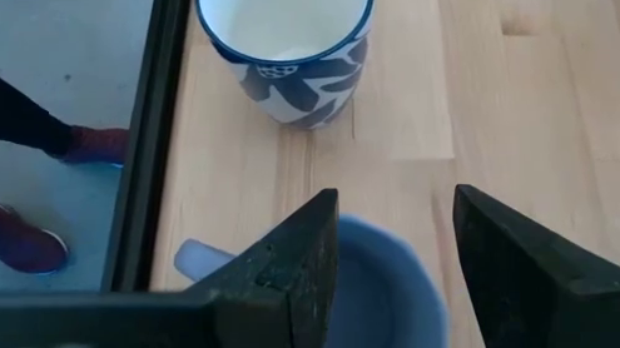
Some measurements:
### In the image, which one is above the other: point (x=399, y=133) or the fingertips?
point (x=399, y=133)

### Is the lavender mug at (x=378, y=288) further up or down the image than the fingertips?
down

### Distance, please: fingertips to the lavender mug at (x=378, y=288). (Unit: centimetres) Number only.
14.8

